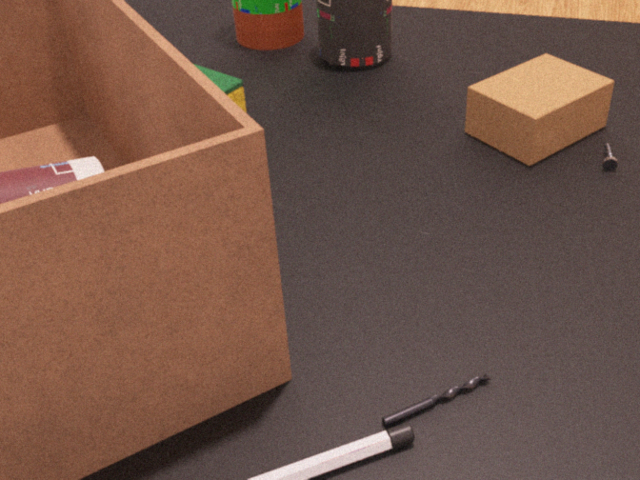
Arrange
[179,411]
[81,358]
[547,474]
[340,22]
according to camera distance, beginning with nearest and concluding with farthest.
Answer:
[81,358], [547,474], [179,411], [340,22]

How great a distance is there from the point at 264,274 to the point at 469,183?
0.870ft

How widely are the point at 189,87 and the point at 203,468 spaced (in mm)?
204

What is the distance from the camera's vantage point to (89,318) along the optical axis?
359mm

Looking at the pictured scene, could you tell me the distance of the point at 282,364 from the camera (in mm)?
446

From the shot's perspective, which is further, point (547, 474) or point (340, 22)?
point (340, 22)

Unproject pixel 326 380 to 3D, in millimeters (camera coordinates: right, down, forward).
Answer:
(4, 84, 455)

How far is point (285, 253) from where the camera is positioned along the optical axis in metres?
0.55

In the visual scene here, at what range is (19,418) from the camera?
369 millimetres

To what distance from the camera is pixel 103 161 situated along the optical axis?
0.66 metres

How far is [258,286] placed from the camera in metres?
0.40

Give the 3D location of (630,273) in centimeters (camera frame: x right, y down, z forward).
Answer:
(21.2, 2.3, 51.4)

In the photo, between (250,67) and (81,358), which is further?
(250,67)

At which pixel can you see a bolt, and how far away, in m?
(609, 159), 0.608 m

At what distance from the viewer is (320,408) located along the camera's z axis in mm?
439

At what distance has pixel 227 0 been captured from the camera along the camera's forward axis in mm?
958

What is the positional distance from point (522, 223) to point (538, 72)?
6.67 inches

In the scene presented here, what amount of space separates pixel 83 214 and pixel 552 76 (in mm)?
463

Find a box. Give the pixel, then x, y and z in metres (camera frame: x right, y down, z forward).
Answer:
[537,108], at (0.176, -0.107, 0.612)
